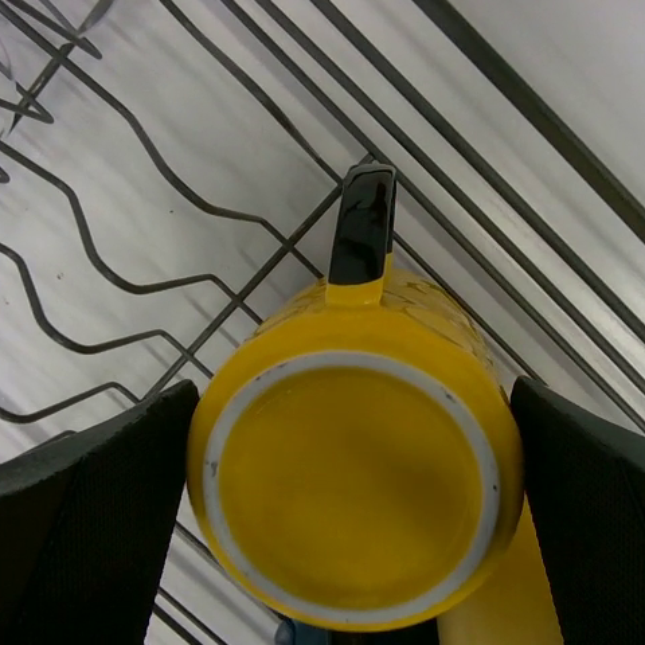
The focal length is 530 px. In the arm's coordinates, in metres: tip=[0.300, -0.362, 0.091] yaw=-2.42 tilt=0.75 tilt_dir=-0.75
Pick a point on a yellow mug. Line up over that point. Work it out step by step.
Yellow mug: at (355, 457)
Where the gripper would land: (349, 390)
Error right in the image ≈ 0.005 m
Error up in the image ≈ -0.007 m
Image right, in the arm's axes = (cos(yaw), sin(yaw)) = (cos(-2.42), sin(-2.42)) = (-0.751, -0.661)
Image up, in the arm's axes = (-sin(yaw), cos(yaw)) = (0.661, -0.751)
Move = error right × image right + error up × image up = 0.005 × (-0.751, -0.661) + (-0.007) × (0.661, -0.751) = (-0.008, 0.002) m
Target = tip + move = (0.300, -0.362) + (-0.008, 0.002) = (0.292, -0.360) m
Length of the move = √((-0.008)² + 0.002²) = 0.008 m
Already lined up (within 0.02 m)? 0.008 < 0.02, so yes
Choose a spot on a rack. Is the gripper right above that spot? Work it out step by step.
Rack: at (62, 53)
Where the gripper would land: (349, 390)
Error right in the image ≈ -0.123 m
Error up in the image ≈ 0.119 m
Image right, in the arm's axes = (cos(yaw), sin(yaw)) = (cos(-2.42), sin(-2.42)) = (-0.751, -0.661)
Image up, in the arm's axes = (-sin(yaw), cos(yaw)) = (0.661, -0.751)
Move = error right × image right + error up × image up = -0.123 × (-0.751, -0.661) + 0.119 × (0.661, -0.751) = (0.171, -0.008) m
Target = tip + move = (0.300, -0.362) + (0.171, -0.008) = (0.471, -0.370) m
Length of the move = √(0.171² + (-0.008)²) = 0.171 m
Lined up (within 0.02 m)? 0.171 ≥ 0.02, so no
